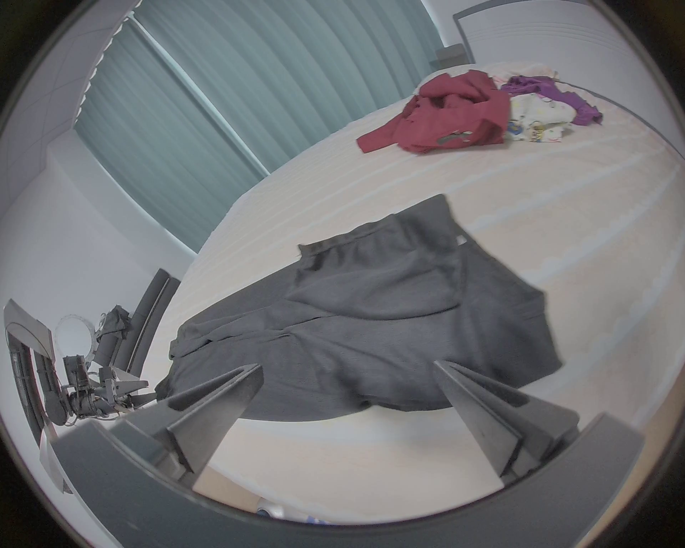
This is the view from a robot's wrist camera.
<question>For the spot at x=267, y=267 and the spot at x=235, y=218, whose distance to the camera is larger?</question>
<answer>the spot at x=235, y=218</answer>
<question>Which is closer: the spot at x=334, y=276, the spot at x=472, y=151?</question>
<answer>the spot at x=334, y=276</answer>
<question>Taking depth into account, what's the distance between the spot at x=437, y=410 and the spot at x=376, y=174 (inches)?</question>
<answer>roughly 14.7 in</answer>
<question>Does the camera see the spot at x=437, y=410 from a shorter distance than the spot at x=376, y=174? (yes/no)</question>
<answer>yes</answer>
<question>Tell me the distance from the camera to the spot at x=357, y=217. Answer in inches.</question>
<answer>roughly 10.9 in</answer>
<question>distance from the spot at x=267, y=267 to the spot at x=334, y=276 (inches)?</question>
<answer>roughly 7.6 in</answer>
